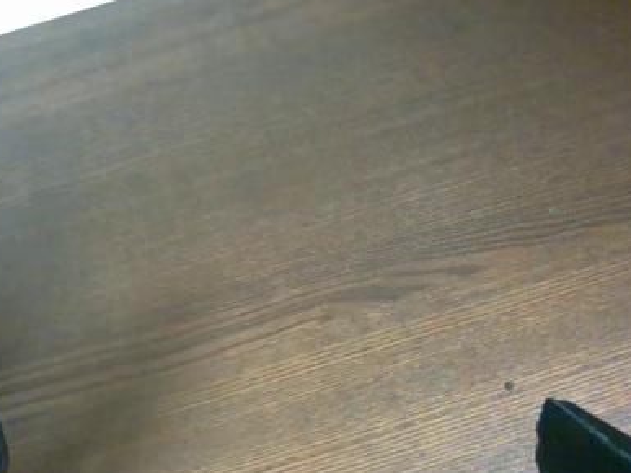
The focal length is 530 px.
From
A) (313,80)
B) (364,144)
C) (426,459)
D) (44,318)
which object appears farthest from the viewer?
(313,80)

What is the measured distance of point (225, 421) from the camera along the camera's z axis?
11.54 inches

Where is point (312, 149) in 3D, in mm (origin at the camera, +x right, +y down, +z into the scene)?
(-4, -66, 407)

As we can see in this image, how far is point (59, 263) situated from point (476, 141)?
0.315 meters

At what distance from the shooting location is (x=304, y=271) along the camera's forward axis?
347 mm

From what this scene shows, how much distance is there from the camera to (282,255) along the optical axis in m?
0.354

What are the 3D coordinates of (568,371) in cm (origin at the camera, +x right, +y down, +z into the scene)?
(13.7, 7.4, 30.5)

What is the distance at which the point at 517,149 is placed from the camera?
0.397m

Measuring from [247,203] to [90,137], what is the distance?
15.7cm

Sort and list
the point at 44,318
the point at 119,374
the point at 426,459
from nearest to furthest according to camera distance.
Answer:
the point at 426,459, the point at 119,374, the point at 44,318

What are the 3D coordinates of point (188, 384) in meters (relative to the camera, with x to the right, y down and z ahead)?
(-0.075, 0.087, 0.306)

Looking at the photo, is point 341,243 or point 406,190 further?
point 406,190

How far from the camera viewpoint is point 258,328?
1.066 ft

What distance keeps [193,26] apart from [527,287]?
0.381 m

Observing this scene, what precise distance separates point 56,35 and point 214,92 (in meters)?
0.205

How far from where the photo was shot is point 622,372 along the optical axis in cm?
30.4

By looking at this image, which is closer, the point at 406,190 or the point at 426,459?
the point at 426,459

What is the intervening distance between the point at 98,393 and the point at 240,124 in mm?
232

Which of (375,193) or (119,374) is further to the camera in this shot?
(375,193)

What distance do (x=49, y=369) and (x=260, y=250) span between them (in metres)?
0.154

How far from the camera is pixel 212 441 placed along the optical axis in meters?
0.287

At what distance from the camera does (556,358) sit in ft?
1.015

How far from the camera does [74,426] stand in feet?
0.960
